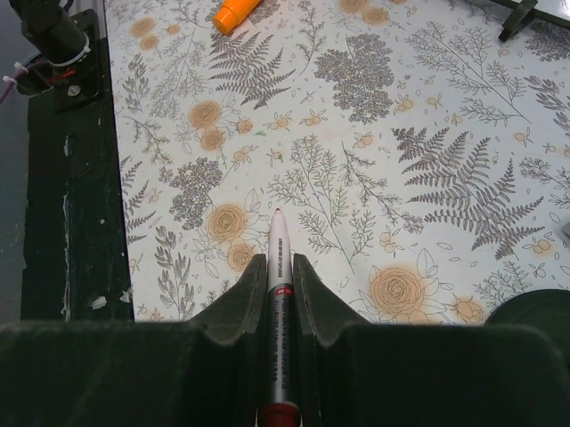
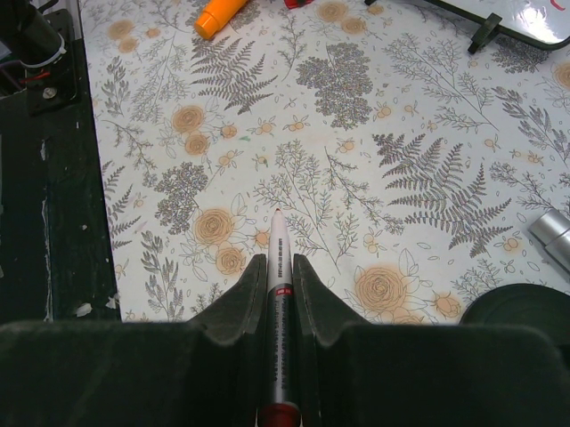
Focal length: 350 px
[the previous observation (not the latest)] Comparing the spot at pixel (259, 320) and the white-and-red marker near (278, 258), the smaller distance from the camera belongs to the spot at pixel (259, 320).
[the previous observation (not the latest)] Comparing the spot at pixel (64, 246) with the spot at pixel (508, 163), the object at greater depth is the spot at pixel (64, 246).
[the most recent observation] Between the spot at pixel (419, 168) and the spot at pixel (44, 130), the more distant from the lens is the spot at pixel (44, 130).
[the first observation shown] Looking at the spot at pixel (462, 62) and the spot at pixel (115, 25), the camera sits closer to the spot at pixel (462, 62).
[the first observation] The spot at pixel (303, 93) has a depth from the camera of 40 cm.
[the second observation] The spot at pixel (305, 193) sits 35 cm from the camera.
